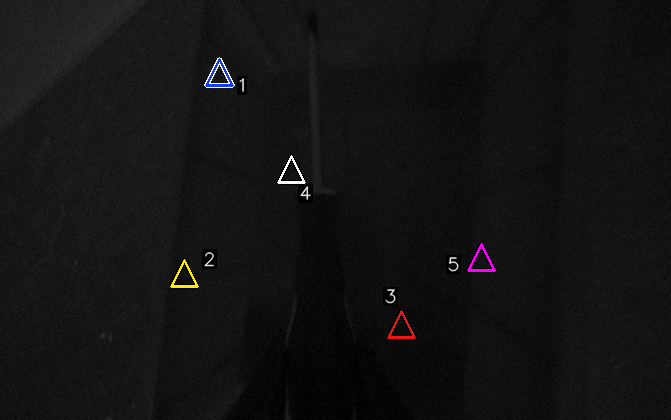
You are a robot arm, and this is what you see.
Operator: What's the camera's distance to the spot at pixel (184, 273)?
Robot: 9.6 cm
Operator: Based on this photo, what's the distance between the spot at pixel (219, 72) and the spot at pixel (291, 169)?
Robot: 5.7 cm
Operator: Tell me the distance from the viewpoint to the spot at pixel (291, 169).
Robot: 14.1 cm
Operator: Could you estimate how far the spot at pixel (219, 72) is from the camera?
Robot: 10.9 cm
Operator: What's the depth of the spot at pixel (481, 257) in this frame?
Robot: 10.6 cm
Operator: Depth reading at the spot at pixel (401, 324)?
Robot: 11.8 cm
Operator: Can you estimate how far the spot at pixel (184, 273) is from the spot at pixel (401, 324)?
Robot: 10.3 cm
